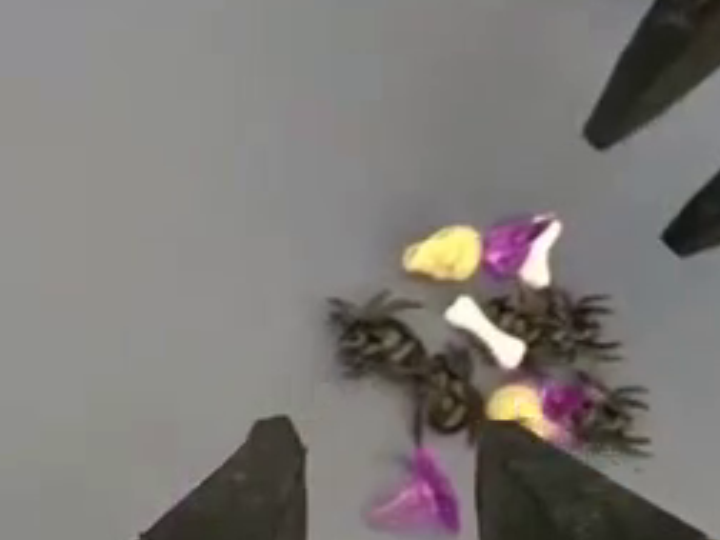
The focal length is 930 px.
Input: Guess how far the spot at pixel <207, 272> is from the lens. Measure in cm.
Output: Estimated at 23.4 centimeters.
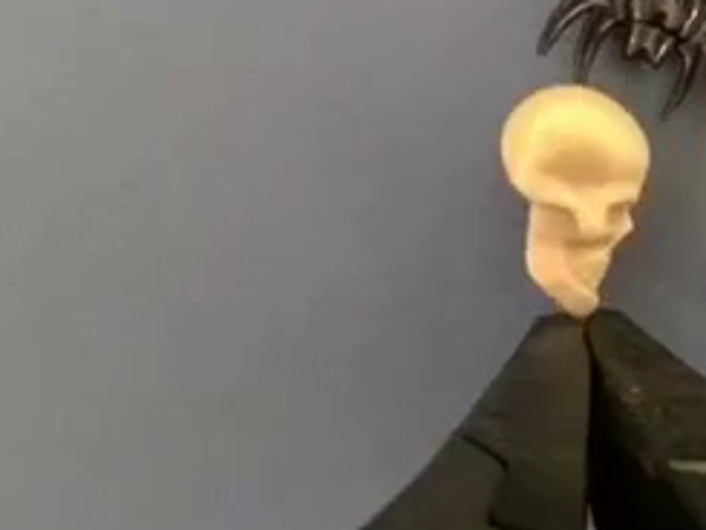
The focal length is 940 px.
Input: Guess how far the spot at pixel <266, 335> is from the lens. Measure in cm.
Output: Estimated at 11.5 centimeters.
